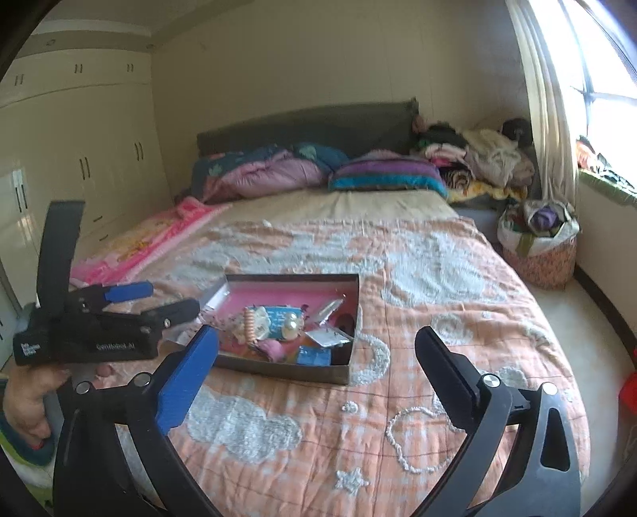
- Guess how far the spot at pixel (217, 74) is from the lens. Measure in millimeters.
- 1903 mm.
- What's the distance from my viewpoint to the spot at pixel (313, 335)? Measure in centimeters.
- 33 cm.
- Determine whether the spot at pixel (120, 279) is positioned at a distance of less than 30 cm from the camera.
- No.
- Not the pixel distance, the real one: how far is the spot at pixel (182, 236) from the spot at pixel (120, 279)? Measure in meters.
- 0.36 m.
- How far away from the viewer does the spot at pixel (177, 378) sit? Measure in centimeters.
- 7 cm.
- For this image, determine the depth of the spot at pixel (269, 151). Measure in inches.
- 58 in.
